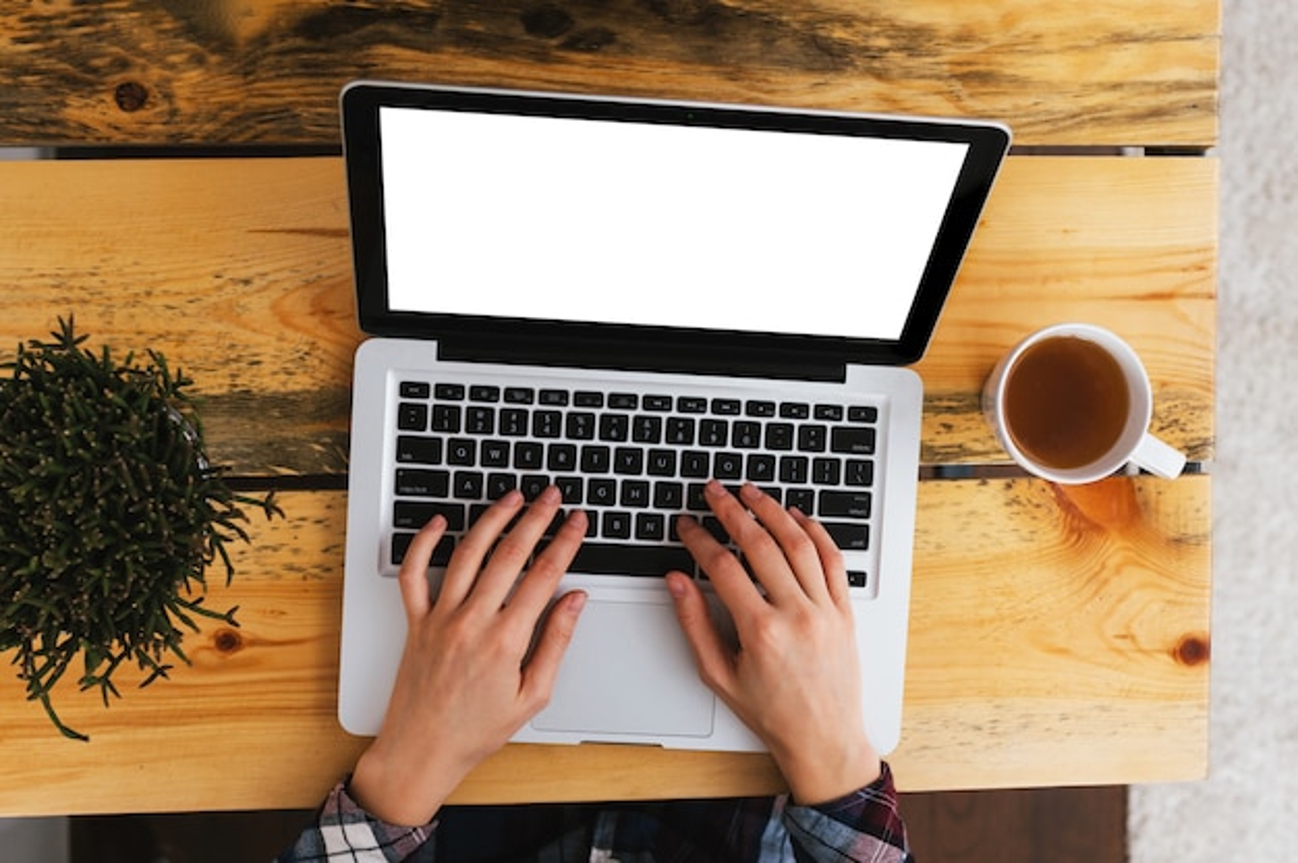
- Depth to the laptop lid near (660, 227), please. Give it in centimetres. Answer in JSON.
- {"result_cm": 79.9}
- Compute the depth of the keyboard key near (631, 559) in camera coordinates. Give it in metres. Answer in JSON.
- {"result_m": 0.858}
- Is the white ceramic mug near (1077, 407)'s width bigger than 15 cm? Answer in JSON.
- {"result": false}
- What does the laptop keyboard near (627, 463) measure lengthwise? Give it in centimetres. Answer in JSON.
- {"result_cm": 25.9}
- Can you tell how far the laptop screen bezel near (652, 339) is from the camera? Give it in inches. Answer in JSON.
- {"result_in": 33.1}
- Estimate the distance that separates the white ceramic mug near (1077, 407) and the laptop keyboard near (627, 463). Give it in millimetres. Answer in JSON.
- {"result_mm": 251}
